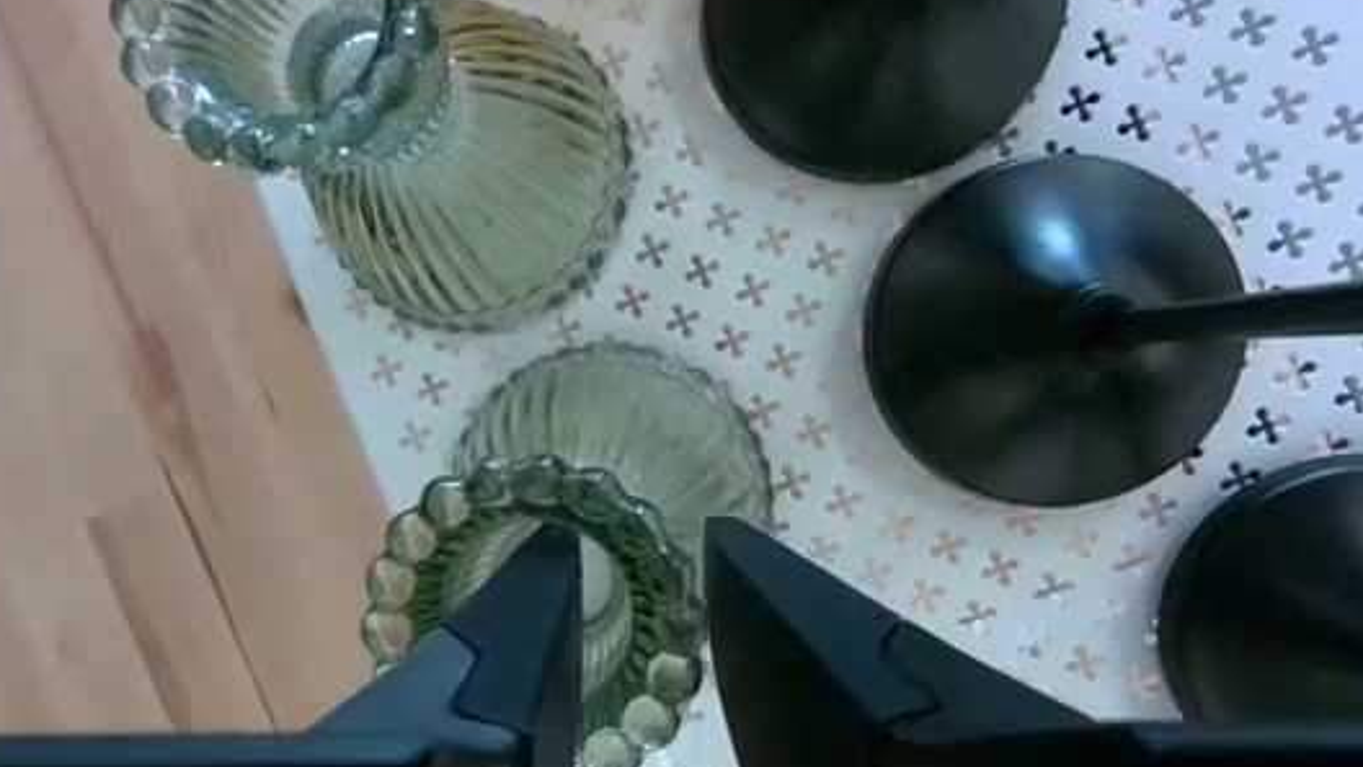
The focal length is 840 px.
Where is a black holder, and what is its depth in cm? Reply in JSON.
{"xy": [878, 58], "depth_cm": 15.5}
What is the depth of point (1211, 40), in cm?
16.1
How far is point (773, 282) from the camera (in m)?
0.176
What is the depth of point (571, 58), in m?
0.169
